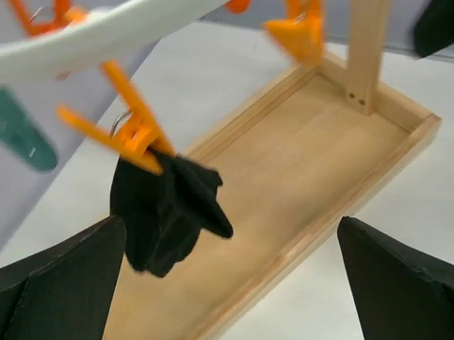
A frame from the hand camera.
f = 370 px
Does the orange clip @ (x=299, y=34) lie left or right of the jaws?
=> right
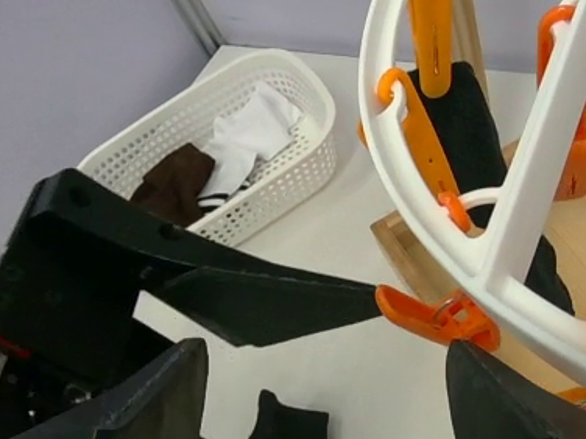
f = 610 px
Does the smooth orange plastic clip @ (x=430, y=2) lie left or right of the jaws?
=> right
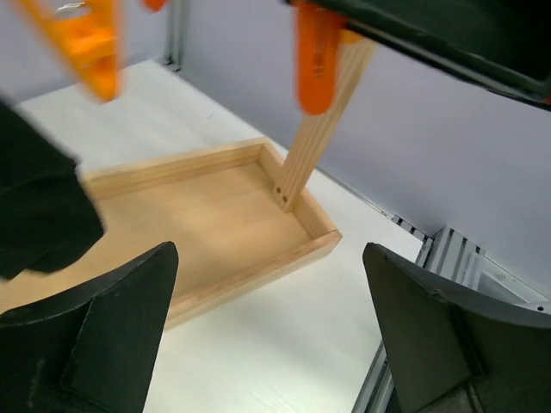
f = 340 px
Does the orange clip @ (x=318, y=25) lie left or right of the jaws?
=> right
